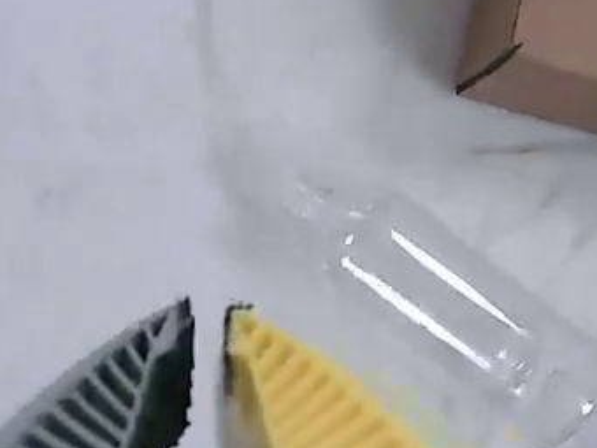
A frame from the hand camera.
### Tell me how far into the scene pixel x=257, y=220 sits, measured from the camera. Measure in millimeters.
approximately 269 mm

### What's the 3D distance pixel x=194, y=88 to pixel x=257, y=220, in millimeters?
approximately 51 mm

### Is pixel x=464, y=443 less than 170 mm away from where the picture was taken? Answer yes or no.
no

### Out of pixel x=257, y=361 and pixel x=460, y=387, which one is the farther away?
pixel x=460, y=387

